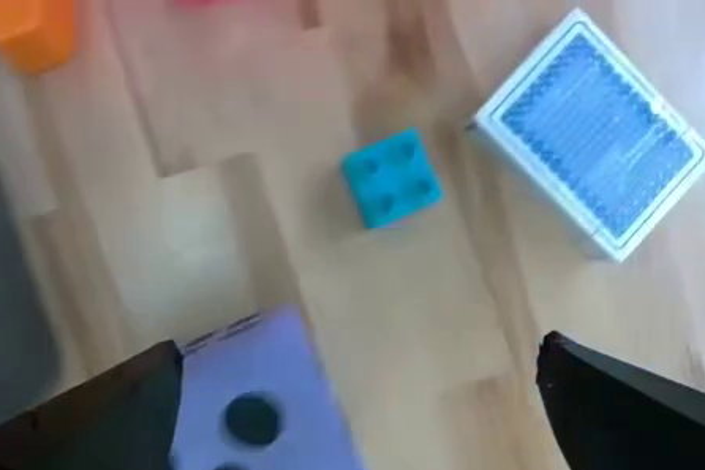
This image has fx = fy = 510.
Prompt: Excluding the object nearer the right edge of the view, which one remains, the orange brick at pixel (26,26) or the small blue brick at pixel (391,176)?
A. the orange brick
B. the small blue brick
Response: A. the orange brick

Prompt: Does a tool sliding straight from the small blue brick at pixel (391,176) to the orange brick at pixel (26,26) move toward the image's left edge?
A. yes
B. no
Response: A. yes

